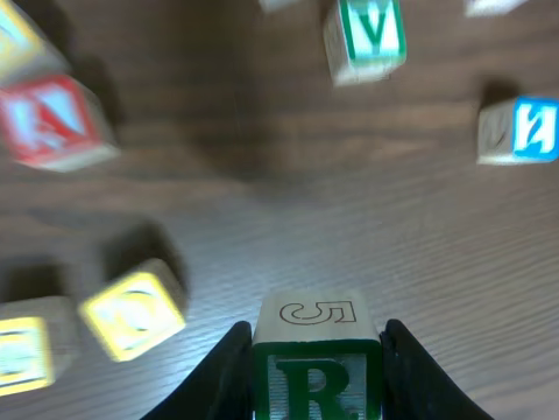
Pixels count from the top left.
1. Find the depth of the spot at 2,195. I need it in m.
That's 0.181 meters.
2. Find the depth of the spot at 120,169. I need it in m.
That's 0.188 meters.
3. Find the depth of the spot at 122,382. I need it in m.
That's 0.193 meters.
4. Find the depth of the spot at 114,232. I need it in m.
That's 0.189 meters.
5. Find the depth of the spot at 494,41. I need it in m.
That's 0.214 meters.
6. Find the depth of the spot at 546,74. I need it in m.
That's 0.221 meters.
